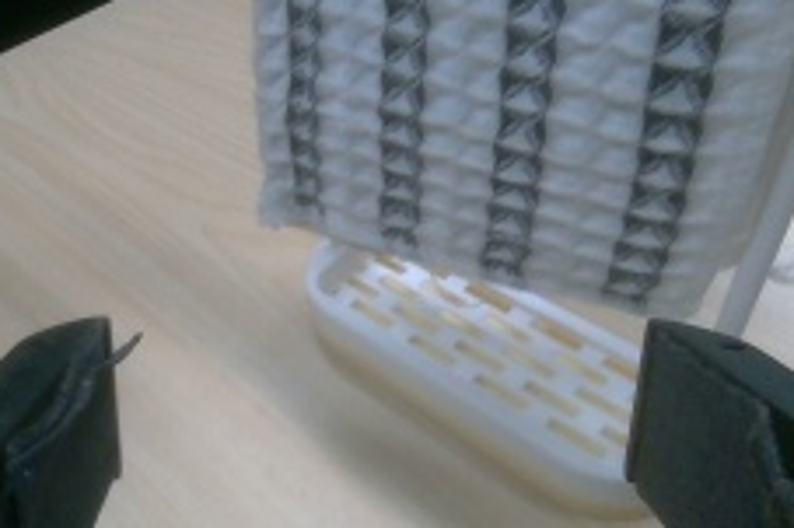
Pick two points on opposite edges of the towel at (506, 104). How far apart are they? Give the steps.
True span ≈ 13.9 cm
Edge pixels: (260, 104), (792, 104)
Span in the image = 792 - 260 = 532 px
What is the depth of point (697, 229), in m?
0.182
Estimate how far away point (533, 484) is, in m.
0.260
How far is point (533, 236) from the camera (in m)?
0.211
